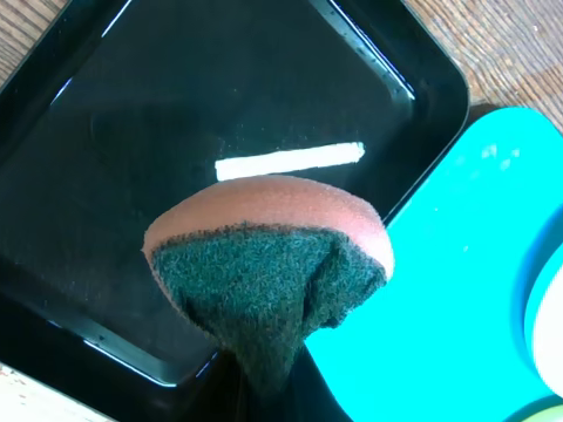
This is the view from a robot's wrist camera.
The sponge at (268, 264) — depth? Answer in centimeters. 7.0 cm
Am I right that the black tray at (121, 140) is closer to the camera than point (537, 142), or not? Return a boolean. true
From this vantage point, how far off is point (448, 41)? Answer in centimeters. 25.2 cm
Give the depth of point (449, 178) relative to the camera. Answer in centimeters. 27.2 cm
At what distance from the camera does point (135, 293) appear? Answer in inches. 9.1 in
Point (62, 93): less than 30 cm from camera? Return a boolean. true
